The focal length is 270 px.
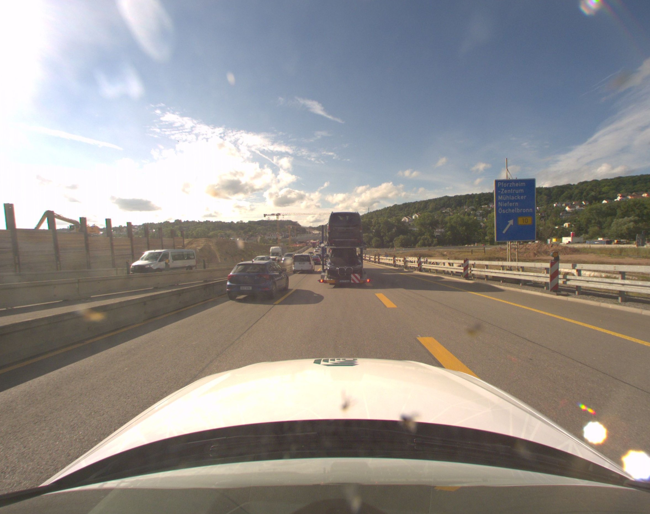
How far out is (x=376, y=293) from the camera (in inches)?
430

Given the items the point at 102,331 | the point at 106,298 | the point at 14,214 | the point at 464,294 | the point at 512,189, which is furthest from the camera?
the point at 14,214

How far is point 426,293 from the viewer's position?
34.0ft

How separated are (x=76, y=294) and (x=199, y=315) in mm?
7095

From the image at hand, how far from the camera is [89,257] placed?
92.3 feet

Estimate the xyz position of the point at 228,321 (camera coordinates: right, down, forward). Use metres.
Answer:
(-2.35, 1.56, 6.65)

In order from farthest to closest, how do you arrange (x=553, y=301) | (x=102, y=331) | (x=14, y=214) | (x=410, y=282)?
(x=14, y=214) > (x=410, y=282) > (x=553, y=301) > (x=102, y=331)

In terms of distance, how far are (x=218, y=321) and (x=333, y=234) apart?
8069 mm

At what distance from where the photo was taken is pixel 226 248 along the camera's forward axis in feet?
177

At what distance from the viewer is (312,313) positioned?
7.34 m

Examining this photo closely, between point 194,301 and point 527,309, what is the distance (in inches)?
398

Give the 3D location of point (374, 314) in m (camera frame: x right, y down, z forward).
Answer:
(1.29, 1.47, 6.82)

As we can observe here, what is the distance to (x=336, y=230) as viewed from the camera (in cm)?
1356

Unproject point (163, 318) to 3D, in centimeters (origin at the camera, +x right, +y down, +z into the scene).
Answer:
(-420, 159, 713)

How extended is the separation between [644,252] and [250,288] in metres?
102

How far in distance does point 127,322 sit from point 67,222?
255 feet

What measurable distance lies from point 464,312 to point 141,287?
14.3 m

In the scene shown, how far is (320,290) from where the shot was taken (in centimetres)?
1260

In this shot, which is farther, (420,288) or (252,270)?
(420,288)

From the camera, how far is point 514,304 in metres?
7.78

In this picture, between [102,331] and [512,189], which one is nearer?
[102,331]

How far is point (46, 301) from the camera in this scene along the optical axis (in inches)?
383
